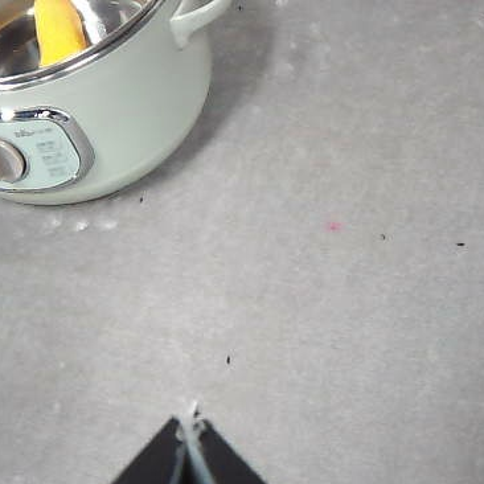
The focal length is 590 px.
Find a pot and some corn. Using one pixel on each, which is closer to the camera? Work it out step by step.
Pot: pixel (45, 113), depth ≈ 39.1 cm
Corn: pixel (61, 23), depth ≈ 48.8 cm
Depths: 39.1 < 48.8
Answer: pot
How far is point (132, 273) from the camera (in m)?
0.460
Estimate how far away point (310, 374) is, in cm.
39.8
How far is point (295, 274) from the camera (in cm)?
43.4
